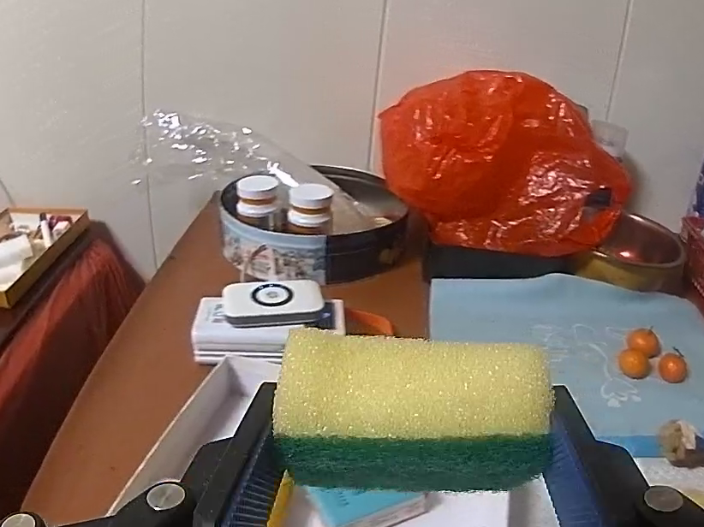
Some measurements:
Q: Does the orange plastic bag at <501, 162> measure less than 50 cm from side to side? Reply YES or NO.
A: YES.
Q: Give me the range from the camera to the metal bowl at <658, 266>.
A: 63.9 cm.
